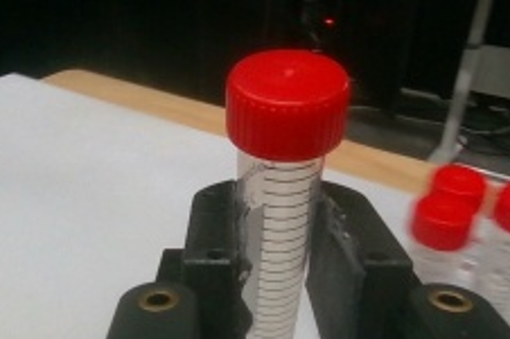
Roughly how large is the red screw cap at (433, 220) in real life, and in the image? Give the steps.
True span ≈ 1.8 cm
Opposite edges: (413, 213), (468, 232)
Span in the image = √((468 - 413)² + (232 - 213)²) = 58 px
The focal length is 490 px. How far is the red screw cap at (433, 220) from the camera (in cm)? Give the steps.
Depth = focal length · true span / span in the image = 490 · 1.8 / 58 = 15.2 cm
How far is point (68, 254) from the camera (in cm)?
34.3
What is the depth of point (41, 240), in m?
0.356
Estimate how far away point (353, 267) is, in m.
0.073
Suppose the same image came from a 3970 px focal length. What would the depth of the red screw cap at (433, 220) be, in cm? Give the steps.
Depth = focal length · true span / span in the image = 3970 · 1.8 / 58 = 123.2 cm
